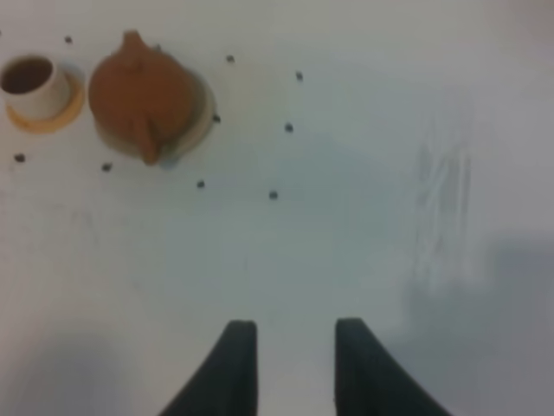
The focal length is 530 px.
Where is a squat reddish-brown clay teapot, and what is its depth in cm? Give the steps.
Position in the image: (141, 91)
Endpoints: (112, 134), (173, 59)
Size in pixels = √((173 - 112)² + (134 - 59)²) = 97 px
True size ≈ 8.4 cm
Depth = focal length × true size / size in pixels = 530 × 8.4 / 97 = 45.9 cm
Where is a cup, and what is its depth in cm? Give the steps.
Position in the image: (35, 88)
Endpoints: (35, 55), (35, 120)
Size in pixels = 120 - 55 = 65 px
True size ≈ 5.9 cm
Depth = focal length × true size / size in pixels = 530 × 5.9 / 65 = 48.1 cm
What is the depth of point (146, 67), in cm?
45.2
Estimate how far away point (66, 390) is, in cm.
39.5
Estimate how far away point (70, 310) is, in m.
0.419
